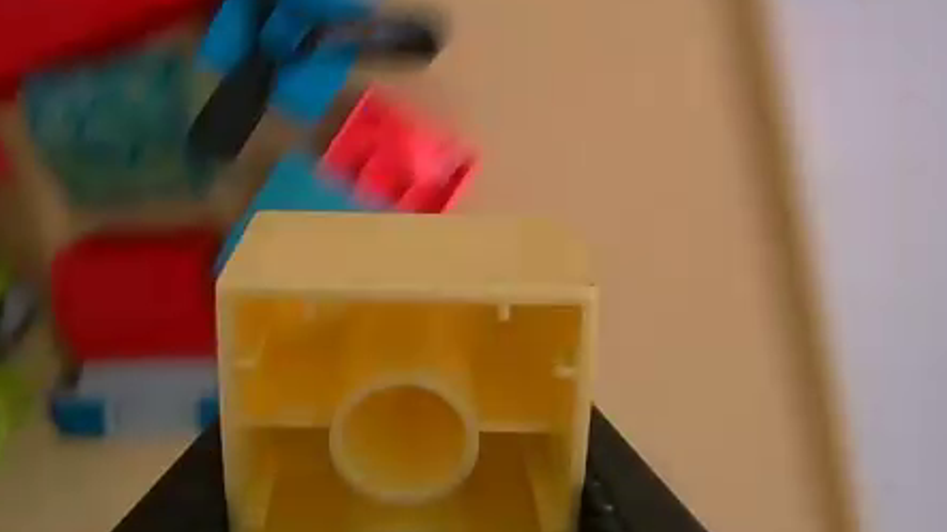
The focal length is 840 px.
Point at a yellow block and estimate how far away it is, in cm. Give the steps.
Pixel: (413, 253)
Edges: (223, 432), (588, 432)
Size in the image = 588 - 223 = 365 px
Physical size ≈ 3.4 cm
Distance from the camera = focal length × physical size / size in the image = 840 × 3.4 / 365 = 7.8 cm
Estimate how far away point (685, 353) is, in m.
0.21
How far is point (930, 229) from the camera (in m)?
0.22
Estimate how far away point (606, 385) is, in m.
0.21
